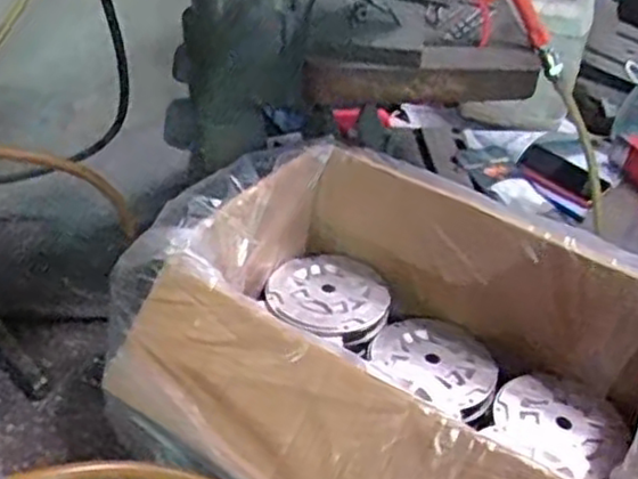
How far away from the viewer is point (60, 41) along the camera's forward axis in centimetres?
127.5

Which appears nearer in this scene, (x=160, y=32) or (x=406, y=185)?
(x=406, y=185)

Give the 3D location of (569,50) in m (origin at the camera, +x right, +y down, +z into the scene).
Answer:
(0.371, -0.280, 1.119)

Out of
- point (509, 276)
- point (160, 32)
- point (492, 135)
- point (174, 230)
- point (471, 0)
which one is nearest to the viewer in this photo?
point (174, 230)

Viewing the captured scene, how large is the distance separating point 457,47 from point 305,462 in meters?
0.47

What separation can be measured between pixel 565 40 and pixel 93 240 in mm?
735

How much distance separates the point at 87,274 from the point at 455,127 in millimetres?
571

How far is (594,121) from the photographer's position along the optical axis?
1641mm

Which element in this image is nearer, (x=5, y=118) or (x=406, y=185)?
(x=406, y=185)

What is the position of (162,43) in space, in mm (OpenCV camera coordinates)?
(-264, -330, 1303)

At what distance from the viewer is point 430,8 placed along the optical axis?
0.89 m

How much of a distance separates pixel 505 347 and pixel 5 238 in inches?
26.14

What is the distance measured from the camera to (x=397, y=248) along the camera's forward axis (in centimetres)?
88.5

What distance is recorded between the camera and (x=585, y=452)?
73.0 centimetres

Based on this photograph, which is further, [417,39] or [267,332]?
[417,39]

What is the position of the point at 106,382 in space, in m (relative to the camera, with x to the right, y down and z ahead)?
(-0.188, 0.127, 0.696)

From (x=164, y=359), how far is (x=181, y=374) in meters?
0.02

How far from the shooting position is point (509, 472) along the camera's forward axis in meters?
0.55

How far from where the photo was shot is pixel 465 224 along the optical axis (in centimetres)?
80.3

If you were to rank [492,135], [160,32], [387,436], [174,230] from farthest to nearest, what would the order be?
[160,32] → [492,135] → [174,230] → [387,436]

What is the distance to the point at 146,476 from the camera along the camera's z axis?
442 mm

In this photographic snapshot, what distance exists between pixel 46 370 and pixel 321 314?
317mm

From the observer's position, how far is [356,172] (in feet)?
2.87
